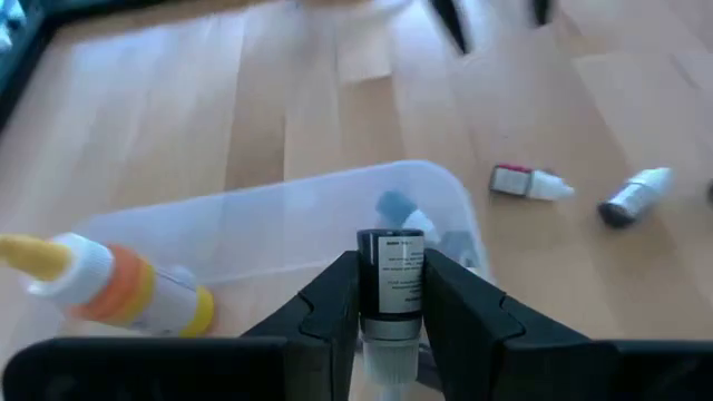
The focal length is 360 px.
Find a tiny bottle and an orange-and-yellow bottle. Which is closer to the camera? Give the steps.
Tiny bottle: pixel (516, 179), depth ≈ 22.7 cm
Orange-and-yellow bottle: pixel (117, 291), depth ≈ 16.5 cm
Comparison: 16.5 < 22.7
Answer: orange-and-yellow bottle
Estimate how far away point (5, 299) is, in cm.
27.7
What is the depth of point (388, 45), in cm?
33.4
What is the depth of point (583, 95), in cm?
26.7
